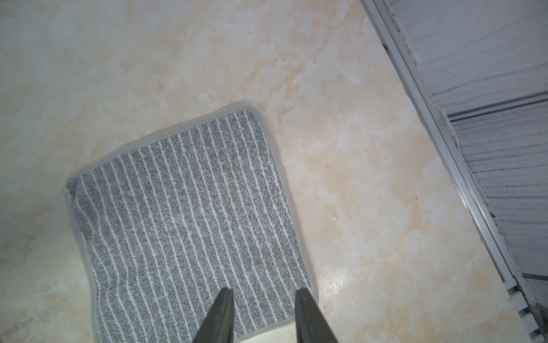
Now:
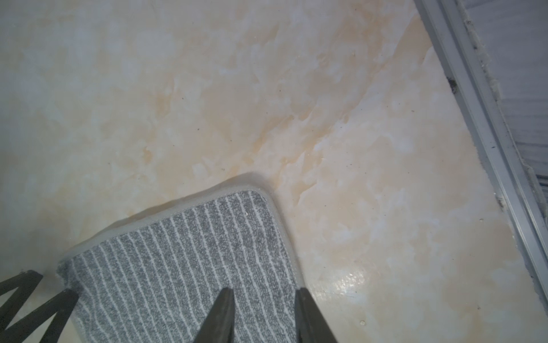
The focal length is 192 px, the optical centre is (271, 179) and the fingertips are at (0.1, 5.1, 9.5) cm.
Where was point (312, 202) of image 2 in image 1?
[293, 121]
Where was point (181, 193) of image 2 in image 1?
[188, 116]
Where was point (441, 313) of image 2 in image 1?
[391, 205]
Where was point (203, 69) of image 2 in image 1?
[210, 24]
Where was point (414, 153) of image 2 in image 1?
[362, 85]
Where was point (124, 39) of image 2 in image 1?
out of view
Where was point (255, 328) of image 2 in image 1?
[248, 228]
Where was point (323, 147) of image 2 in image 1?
[299, 80]
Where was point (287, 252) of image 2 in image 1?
[274, 159]
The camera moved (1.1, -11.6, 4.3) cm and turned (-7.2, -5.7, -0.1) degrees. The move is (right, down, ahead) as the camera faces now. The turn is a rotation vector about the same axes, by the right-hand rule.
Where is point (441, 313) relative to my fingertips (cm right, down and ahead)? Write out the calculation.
Same point in image 1: (391, 205)
Lens distortion: small
With the camera's turn undone = (391, 205) rotated by (7.2, 5.7, 0.1) degrees = (418, 182)
Shift in y = 182 - 313 = -131 px
Pixels from centre = 182 - 179 = 3 px
Depth = (focal length * move down - pixels from centre * move ahead) / shift = (192 * (-11.6) - 3 * 4.3) / (-131) = (-2227.2 - 12.9) / (-131) = -2240.1 / (-131) = 17.1 cm
Right of the camera ≈ 15.2 cm
Down from the camera ≈ 11.1 cm
Offset = (right, down, depth) - fingertips = (15.2, 11.1, 17.1) - (0.1, 5.1, 9.5) = (15.1, 6.0, 7.6) cm
Between the fingers? no
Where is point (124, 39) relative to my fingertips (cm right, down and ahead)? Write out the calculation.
Same point in image 1: out of view, so can't triangulate
Depth by eye ≈ 18.5 cm
Right of the camera ≈ -14.2 cm
Down from the camera ≈ -12.7 cm
Offset = (right, down, depth) - fingertips = (-14.2, -12.7, 18.5) - (0.1, 5.1, 9.5) = (-14.3, -17.8, 9.0) cm
Between the fingers? no
